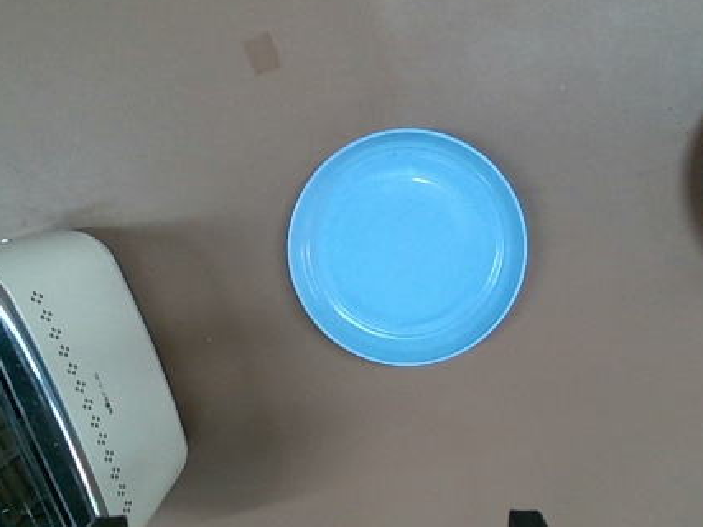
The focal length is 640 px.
Is the spot at pixel <23, 480> located more distant from the camera compared to the spot at pixel <305, 526>?
Answer:
No
how far away is the spot at pixel <117, 45> from the camera in this shot
(Unit: inches) Tell me briefly.
Answer:
Its depth is about 21.3 inches.
What's the depth of the spot at pixel <367, 422> in this frame in inches? Tell me briefly.
Answer:
The spot at pixel <367, 422> sits about 22.8 inches away.
depth from camera for the spot at pixel <267, 116>
(Unit: inches) Tell me briefly.
Answer:
It's 21.4 inches away.
The spot at pixel <341, 501> — depth in inches? Tell me briefly.
Answer:
Somewhere near 23.3 inches.
How far is it from the spot at pixel <367, 422> over to the spot at pixel <117, 45> in inches? Tell me briefly.
Answer:
Roughly 15.4 inches.
